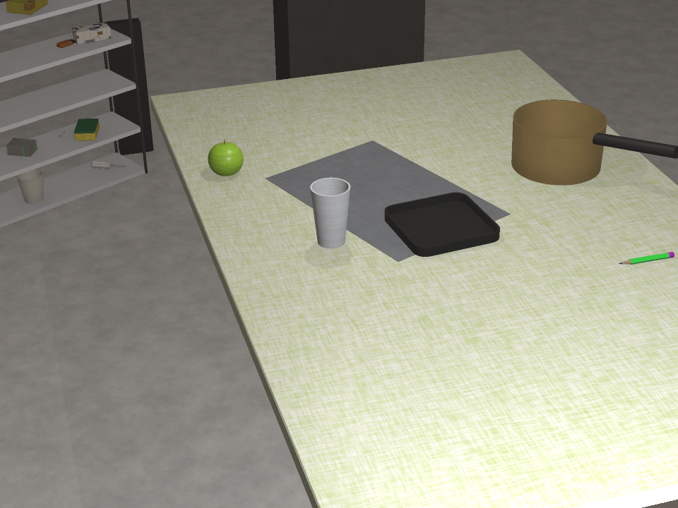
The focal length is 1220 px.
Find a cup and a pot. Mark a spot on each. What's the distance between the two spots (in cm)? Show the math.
Cup: at (330, 210), depth ~ 197.2 cm
Pot: at (568, 152), depth ~ 216.4 cm
Gap in the image plane ~ 43.5 cm
Depth gap = 216.4 - 197.2 = 19.2 cm
Distance = sqrt(gap in the image plane**2 + depth gap**2) = sqrt(43.5**2 + 19.2**2) = 47.5 cm
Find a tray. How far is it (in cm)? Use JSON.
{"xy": [441, 224], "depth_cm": 207.4}
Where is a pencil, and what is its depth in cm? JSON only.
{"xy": [649, 258], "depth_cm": 196.3}
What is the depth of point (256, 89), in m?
2.591
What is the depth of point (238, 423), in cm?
258.1
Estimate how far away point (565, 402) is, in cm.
165.6
